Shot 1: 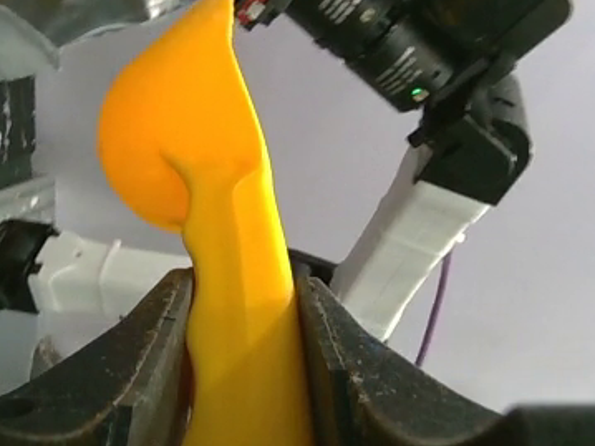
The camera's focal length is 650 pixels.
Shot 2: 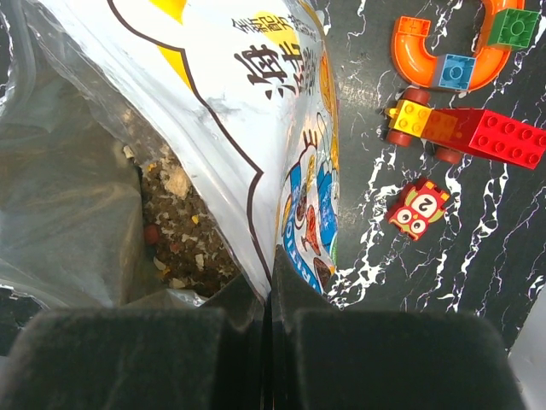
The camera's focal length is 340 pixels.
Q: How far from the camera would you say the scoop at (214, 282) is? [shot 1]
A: It's about 0.127 m away.
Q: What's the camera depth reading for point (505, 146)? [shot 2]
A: 0.274 m or so.
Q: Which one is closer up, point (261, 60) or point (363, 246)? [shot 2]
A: Point (261, 60) is nearer the lens.
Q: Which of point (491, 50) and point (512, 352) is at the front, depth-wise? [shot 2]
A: point (491, 50)
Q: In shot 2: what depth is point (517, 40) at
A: Roughly 0.341 m.
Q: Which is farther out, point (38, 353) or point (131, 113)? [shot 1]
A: point (38, 353)
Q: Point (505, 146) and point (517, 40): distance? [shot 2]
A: It comes to 0.151 m.
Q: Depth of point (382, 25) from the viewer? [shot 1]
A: It's 0.372 m away.
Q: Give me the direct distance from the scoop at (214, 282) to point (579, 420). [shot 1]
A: Best guess: 0.097 m.
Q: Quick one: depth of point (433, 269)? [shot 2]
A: About 0.451 m.
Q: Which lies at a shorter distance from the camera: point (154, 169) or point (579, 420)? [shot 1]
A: Point (579, 420) is closest.
